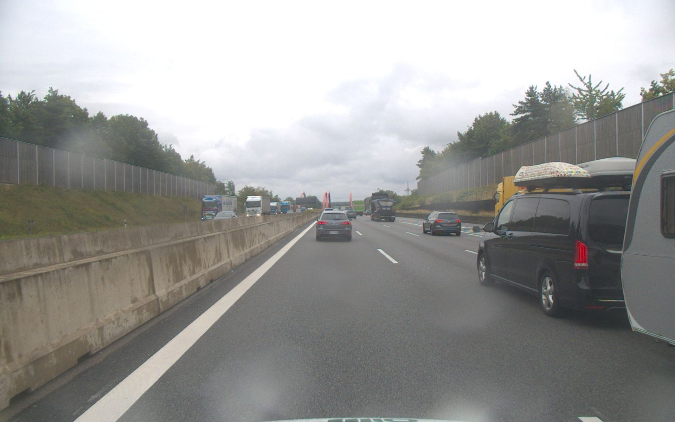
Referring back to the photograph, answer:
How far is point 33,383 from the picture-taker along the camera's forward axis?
4582 millimetres

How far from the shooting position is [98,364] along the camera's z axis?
5.70 metres

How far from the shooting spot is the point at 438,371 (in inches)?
216

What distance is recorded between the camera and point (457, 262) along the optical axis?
54.8 feet

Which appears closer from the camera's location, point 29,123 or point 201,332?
point 201,332

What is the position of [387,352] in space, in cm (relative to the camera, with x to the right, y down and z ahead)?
(48, 150, 613)

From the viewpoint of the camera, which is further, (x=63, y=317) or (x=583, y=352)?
(x=583, y=352)

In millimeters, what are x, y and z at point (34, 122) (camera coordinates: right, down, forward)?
(-38476, -10137, 70814)

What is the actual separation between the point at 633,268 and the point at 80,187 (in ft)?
266

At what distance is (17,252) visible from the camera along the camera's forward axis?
1195 centimetres

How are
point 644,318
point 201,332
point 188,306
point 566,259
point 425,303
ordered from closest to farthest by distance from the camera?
point 644,318 → point 201,332 → point 566,259 → point 188,306 → point 425,303

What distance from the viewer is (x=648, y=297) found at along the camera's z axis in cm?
631

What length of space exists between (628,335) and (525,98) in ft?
254

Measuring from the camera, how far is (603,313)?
22.5ft

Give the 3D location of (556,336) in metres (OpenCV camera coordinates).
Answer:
(2.65, 1.53, 7.04)

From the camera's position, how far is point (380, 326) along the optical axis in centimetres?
753

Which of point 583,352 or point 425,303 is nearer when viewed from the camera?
point 583,352

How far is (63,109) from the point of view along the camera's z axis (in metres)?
74.5

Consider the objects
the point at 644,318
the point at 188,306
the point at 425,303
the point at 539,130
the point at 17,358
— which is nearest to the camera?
the point at 17,358

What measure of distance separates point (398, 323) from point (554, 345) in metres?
2.04

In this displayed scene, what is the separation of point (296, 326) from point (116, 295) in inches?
89.0

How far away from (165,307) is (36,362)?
3542mm

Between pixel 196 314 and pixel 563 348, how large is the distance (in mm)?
4853
